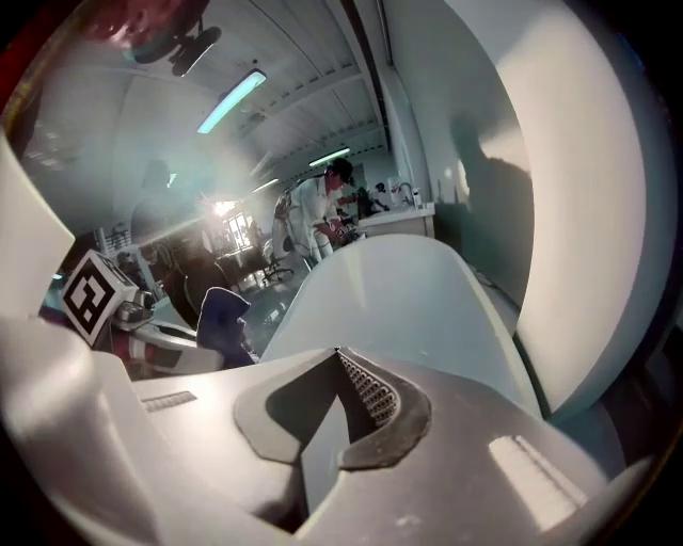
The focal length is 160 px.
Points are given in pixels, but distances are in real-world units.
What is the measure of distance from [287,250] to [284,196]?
0.509m

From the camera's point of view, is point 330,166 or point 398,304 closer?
point 398,304

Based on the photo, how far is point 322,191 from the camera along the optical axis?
124.1 centimetres

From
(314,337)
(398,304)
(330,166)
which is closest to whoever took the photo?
(314,337)

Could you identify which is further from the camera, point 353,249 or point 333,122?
point 333,122

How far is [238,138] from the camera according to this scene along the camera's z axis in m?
1.986

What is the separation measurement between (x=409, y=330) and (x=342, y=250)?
0.572 metres

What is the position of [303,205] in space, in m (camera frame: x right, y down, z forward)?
(-0.303, -0.545, 1.269)

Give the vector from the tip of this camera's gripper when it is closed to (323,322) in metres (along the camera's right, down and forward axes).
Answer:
(-0.061, 0.171, 0.557)

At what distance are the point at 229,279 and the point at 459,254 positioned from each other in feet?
12.151

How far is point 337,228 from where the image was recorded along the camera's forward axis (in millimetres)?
1319

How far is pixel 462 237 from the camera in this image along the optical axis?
82.4cm

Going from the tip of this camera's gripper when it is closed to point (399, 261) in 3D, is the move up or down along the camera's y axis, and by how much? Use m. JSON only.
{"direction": "up", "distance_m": 0.097}

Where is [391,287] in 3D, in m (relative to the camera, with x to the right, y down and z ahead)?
(0.267, 0.089, 0.811)

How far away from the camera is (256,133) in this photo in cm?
208.0

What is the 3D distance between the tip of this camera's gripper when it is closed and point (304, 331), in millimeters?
501

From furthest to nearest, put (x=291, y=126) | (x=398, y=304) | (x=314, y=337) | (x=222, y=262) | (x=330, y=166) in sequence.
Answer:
(x=222, y=262), (x=291, y=126), (x=330, y=166), (x=398, y=304), (x=314, y=337)

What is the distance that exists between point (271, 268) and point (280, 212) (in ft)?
6.479

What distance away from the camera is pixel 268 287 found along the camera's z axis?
9.073ft

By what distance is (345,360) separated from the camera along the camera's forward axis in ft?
0.296

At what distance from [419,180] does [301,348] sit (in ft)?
5.644

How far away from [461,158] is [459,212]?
1.053 ft

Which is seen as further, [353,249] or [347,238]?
[347,238]

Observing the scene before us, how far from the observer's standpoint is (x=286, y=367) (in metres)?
0.071

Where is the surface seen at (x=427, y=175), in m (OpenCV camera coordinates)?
(0.857, -0.931, 1.322)

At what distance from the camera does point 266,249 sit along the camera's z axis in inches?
105.50

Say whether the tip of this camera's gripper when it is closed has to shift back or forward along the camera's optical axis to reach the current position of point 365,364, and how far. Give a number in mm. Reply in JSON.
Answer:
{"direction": "back", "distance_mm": 28}
